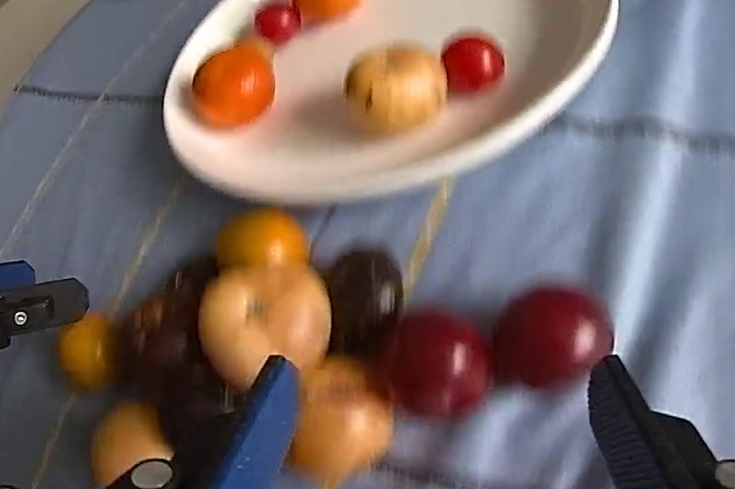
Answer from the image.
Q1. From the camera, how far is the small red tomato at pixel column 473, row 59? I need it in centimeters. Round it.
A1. Approx. 24 centimeters

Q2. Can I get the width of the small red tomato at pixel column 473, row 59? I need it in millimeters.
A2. Approx. 27 millimeters

